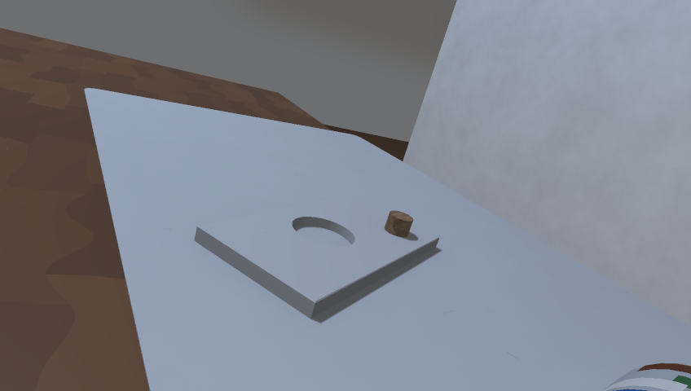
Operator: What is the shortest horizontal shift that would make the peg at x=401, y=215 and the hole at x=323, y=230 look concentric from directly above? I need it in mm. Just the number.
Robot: 60
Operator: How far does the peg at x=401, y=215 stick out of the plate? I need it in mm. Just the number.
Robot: 12
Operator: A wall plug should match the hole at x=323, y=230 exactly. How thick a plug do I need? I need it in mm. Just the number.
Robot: 40
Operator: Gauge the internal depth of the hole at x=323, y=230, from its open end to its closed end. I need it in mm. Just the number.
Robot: 6
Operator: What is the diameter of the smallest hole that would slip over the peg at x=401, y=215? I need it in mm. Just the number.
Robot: 17
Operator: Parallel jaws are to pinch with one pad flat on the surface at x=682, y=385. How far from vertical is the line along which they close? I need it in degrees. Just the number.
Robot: 18
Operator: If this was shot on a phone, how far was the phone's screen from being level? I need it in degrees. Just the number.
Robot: 73
